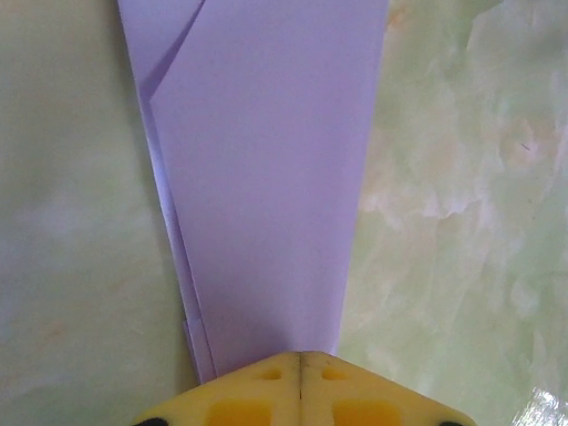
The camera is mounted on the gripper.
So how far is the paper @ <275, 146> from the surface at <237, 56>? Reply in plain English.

The straight-line distance between the paper @ <275, 146> and the surface at <237, 56> is 1.7 centimetres.

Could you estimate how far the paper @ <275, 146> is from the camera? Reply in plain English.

The distance between the camera and the paper @ <275, 146> comes out to 8.2 centimetres.

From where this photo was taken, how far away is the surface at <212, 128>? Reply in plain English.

The picture puts the surface at <212, 128> at a depth of 7.4 centimetres.

